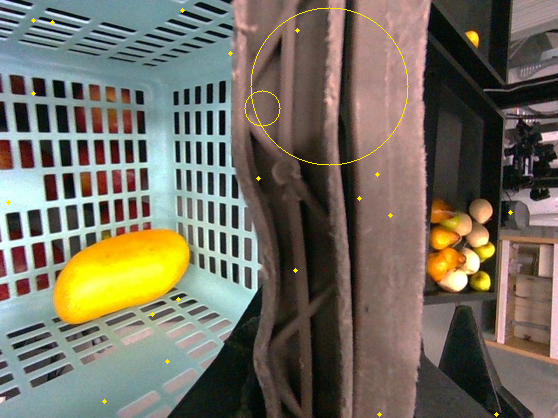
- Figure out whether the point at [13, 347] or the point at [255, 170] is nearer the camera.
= point at [255, 170]
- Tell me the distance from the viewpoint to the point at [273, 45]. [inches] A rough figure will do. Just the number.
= 3
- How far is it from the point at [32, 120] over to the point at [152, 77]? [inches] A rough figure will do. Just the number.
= 4
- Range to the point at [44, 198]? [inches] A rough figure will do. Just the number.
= 11
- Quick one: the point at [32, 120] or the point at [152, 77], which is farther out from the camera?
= point at [152, 77]
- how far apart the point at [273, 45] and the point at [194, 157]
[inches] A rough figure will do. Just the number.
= 11
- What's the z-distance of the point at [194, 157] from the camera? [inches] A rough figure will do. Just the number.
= 13
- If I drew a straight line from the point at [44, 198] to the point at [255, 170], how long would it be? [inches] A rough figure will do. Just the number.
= 11
